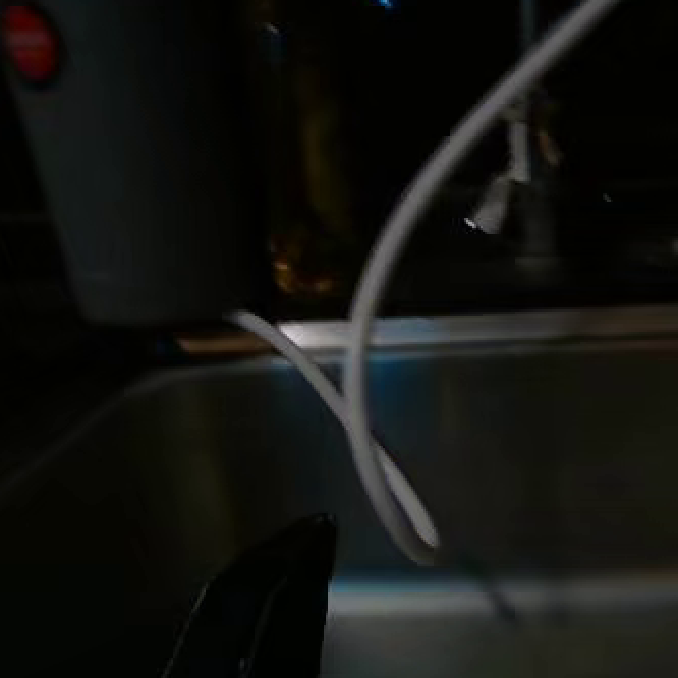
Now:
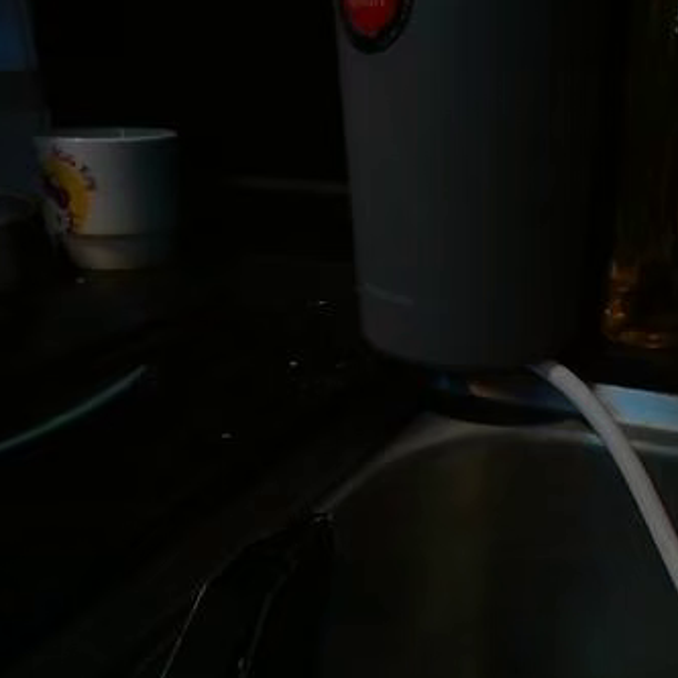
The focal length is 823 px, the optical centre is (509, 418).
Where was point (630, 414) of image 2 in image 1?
[308, 340]
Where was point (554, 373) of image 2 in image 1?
[242, 318]
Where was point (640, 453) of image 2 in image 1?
[320, 365]
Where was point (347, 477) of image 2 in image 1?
[88, 415]
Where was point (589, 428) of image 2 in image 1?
[280, 355]
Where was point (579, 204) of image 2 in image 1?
[233, 189]
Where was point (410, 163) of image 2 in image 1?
[91, 172]
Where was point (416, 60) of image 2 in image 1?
[79, 94]
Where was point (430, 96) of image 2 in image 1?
[97, 120]
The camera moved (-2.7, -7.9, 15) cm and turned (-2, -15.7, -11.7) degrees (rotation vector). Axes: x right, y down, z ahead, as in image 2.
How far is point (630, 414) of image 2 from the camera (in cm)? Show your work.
Match in image 1: (308, 340)
Lens distortion: small
Without the rotation = (308, 340) rotated by (2, 15.7, 11.7) degrees = (558, 298)
Disparity in y = 298 - 414 = -116 px
Pixels from centre = 298 - 418 = -120 px
Depth = (focal length · move down - pixels from centre · move ahead) / disparity = (823 · (-7.9) - (-120) · 15) / (-116) = (-6501.7 - (-1800)) / (-116) = -4701.7 / (-116) = 40.5 cm
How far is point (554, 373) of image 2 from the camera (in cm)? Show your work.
Match in image 1: (242, 318)
Lens distortion: small
Without the rotation = (242, 318) rotated by (2, 15.7, 11.7) degrees = (501, 266)
Disparity in y = 266 - 373 = -107 px
Pixels from centre = 266 - 418 = -152 px
Depth = (focal length · move down - pixels from centre · move ahead) / disparity = (823 · (-7.9) - (-152) · 15) / (-107) = (-6501.7 - (-2280)) / (-107) = -4221.7 / (-107) = 39.5 cm
